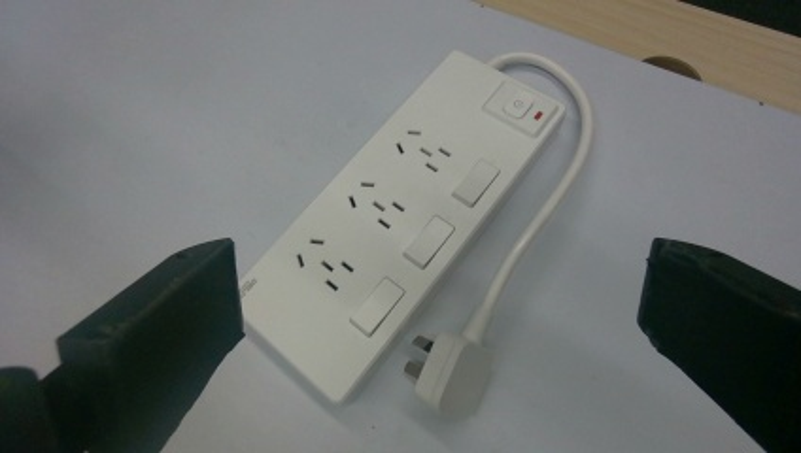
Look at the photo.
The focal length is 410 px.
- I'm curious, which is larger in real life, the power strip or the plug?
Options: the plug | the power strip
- the power strip
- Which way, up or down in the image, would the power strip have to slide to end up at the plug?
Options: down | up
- down
